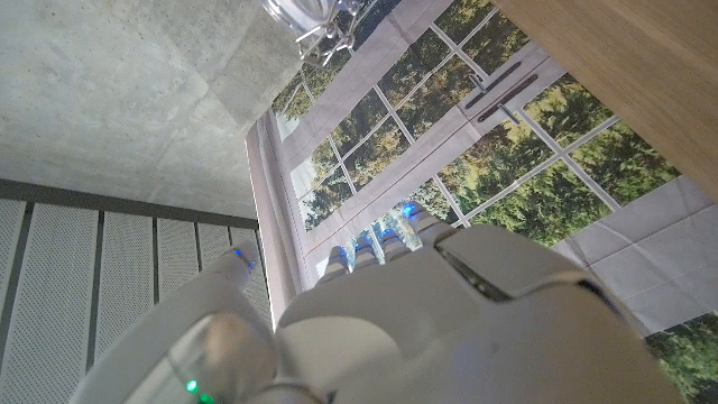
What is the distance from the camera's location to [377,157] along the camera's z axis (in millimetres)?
677

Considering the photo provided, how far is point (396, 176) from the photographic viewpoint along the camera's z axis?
2.068 feet

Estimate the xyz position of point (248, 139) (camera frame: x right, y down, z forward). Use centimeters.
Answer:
(-44.3, -26.5, 106.4)

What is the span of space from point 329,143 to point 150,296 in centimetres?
99.9

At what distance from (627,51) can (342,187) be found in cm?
57.1

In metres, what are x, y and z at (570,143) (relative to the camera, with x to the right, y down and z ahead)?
(0.386, -0.106, 0.446)

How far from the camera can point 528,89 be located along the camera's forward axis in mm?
499

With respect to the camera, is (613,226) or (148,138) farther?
(148,138)

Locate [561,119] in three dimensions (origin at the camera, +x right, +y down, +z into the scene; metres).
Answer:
(0.381, -0.149, 0.460)

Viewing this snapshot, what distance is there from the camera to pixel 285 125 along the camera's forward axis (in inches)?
37.56

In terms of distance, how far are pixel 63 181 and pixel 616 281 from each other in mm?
1747

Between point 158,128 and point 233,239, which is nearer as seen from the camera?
point 158,128

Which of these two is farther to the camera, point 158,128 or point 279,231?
point 158,128

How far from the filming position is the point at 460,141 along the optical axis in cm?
55.5

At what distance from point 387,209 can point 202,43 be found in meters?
0.80

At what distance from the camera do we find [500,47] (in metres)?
0.55

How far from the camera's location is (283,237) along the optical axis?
0.81 m

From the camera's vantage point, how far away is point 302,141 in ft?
2.87

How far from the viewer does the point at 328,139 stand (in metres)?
0.80

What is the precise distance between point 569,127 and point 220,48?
1.01m

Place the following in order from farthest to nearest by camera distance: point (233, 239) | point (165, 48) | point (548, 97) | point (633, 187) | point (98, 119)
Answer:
point (233, 239)
point (98, 119)
point (165, 48)
point (548, 97)
point (633, 187)

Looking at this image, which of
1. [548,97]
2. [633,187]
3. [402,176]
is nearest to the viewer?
[633,187]

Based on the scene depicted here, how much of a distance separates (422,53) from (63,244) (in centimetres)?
143.7
